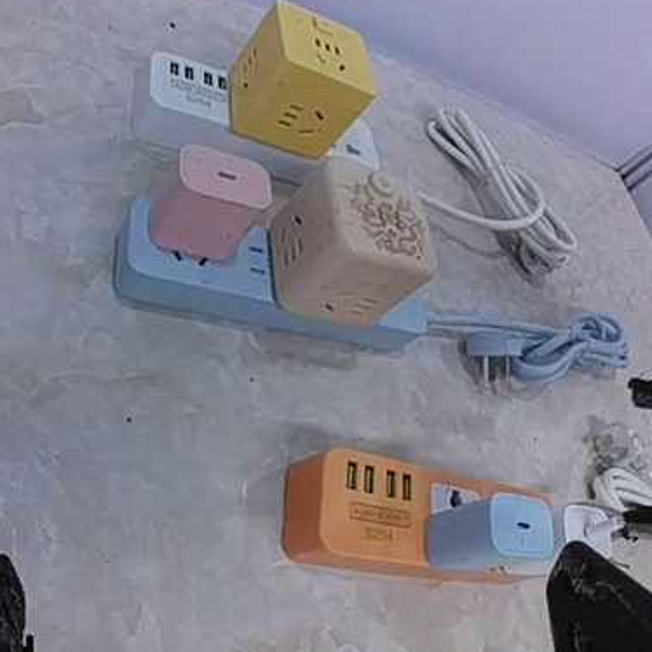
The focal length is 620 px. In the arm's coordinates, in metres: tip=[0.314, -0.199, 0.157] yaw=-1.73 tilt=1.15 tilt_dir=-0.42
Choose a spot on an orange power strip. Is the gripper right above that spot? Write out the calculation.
Orange power strip: at (358, 509)
Where the gripper would land: (82, 626)
Error right in the picture ≈ 0.106 m
Error up in the picture ≈ 0.055 m
Picture right, in the arm's axes = (cos(yaw), sin(yaw)) = (cos(-1.73), sin(-1.73)) = (-0.159, -0.987)
Picture up, in the arm's axes = (-sin(yaw), cos(yaw)) = (0.987, -0.159)
Move = error right * picture right + error up * picture up = 0.106 * (-0.159, -0.987) + 0.055 * (0.987, -0.159) = (0.037, -0.113) m
Goal = tip + move = (0.314, -0.199) + (0.037, -0.113) = (0.351, -0.312) m
Length of the move = sqrt(0.037^2 + (-0.113)^2) = 0.119 m
Lined up (within 0.02 m)? 0.119 >= 0.02, so no
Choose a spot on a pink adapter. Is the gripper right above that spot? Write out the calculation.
Pink adapter: at (215, 196)
Where the gripper would land: (82, 626)
Error right in the picture ≈ 0.015 m
Error up in the picture ≈ 0.163 m
Picture right, in the arm's axes = (cos(yaw), sin(yaw)) = (cos(-1.73), sin(-1.73)) = (-0.159, -0.987)
Picture up, in the arm's axes = (-sin(yaw), cos(yaw)) = (0.987, -0.159)
Move = error right * picture right + error up * picture up = 0.015 * (-0.159, -0.987) + 0.163 * (0.987, -0.159) = (0.158, -0.041) m
Goal = tip + move = (0.314, -0.199) + (0.158, -0.041) = (0.472, -0.240) m
Length of the move = sqrt(0.158^2 + (-0.041)^2) = 0.163 m
Lined up (within 0.02 m)? 0.163 >= 0.02, so no
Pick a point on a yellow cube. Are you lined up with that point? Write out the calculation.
Yellow cube: at (300, 79)
Where the gripper would land: (82, 626)
Error right in the picture ≈ 0.051 m
Error up in the picture ≈ 0.249 m
Picture right, in the arm's axes = (cos(yaw), sin(yaw)) = (cos(-1.73), sin(-1.73)) = (-0.159, -0.987)
Picture up, in the arm's axes = (-sin(yaw), cos(yaw)) = (0.987, -0.159)
Move = error right * picture right + error up * picture up = 0.051 * (-0.159, -0.987) + 0.249 * (0.987, -0.159) = (0.238, -0.090) m
Goal = tip + move = (0.314, -0.199) + (0.238, -0.090) = (0.552, -0.289) m
Length of the move = sqrt(0.238^2 + (-0.090)^2) = 0.254 m
Lined up (within 0.02 m)? 0.254 >= 0.02, so no
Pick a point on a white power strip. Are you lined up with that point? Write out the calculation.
White power strip: at (180, 96)
Where the gripper would land: (82, 626)
Error right in the picture ≈ 0.005 m
Error up in the picture ≈ 0.266 m
Picture right, in the arm's axes = (cos(yaw), sin(yaw)) = (cos(-1.73), sin(-1.73)) = (-0.159, -0.987)
Picture up, in the arm's axes = (-sin(yaw), cos(yaw)) = (0.987, -0.159)
Move = error right * picture right + error up * picture up = 0.005 * (-0.159, -0.987) + 0.266 * (0.987, -0.159) = (0.262, -0.047) m
Goal = tip + move = (0.314, -0.199) + (0.262, -0.047) = (0.576, -0.246) m
Length of the move = sqrt(0.262^2 + (-0.047)^2) = 0.266 m
Lined up (within 0.02 m)? 0.266 >= 0.02, so no
